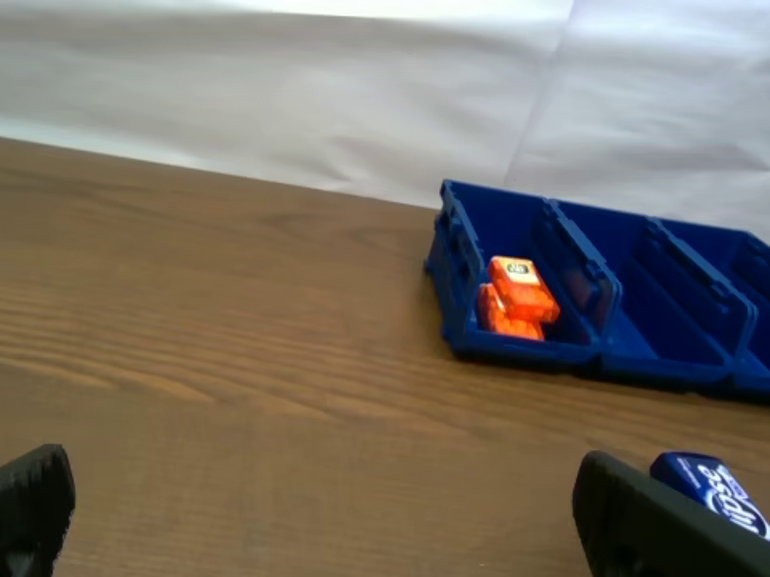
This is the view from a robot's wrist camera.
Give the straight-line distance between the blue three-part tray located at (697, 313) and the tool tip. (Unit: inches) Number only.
17
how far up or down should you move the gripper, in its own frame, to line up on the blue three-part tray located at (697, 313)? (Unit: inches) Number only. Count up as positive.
-5
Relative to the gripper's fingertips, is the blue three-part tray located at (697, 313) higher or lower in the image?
higher
